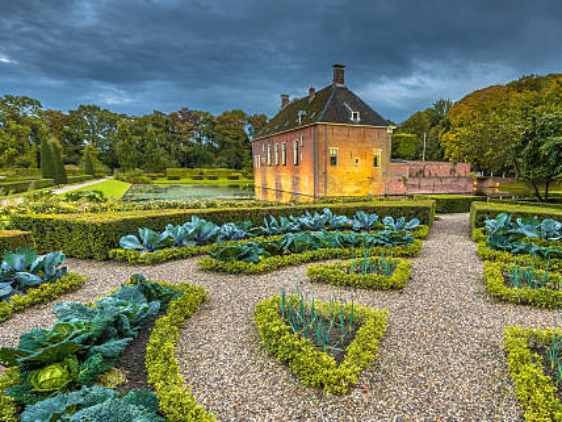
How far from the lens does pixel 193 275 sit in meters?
5.86

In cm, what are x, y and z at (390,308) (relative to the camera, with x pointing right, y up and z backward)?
(145, -127, -430)

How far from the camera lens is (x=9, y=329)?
4214 millimetres

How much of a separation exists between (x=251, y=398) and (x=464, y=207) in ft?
50.3

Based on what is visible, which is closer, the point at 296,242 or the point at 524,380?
the point at 524,380

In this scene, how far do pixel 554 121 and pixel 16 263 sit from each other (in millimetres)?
14918

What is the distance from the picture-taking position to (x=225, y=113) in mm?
61390

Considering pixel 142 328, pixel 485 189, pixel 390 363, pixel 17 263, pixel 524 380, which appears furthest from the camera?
pixel 485 189

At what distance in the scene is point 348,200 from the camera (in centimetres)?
1132

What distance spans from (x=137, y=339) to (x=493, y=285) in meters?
4.47

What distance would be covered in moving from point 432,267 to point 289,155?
23240mm

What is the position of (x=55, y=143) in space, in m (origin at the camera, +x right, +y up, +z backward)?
(-26.12, 7.96, -44.35)

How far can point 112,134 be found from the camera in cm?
6206

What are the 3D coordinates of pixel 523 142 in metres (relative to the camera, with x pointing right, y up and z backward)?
(9.51, 2.69, -12.17)

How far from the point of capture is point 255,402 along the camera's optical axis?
8.98ft

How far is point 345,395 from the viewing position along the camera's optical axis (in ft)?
8.98

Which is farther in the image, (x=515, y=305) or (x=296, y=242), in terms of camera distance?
(x=296, y=242)

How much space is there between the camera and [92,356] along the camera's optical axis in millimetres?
2861

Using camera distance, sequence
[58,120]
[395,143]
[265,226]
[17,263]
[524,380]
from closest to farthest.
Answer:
1. [524,380]
2. [17,263]
3. [265,226]
4. [395,143]
5. [58,120]

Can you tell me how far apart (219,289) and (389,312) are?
8.11ft

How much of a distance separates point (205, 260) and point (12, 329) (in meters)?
2.59

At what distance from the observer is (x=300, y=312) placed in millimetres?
3903

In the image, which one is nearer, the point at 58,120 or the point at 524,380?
the point at 524,380
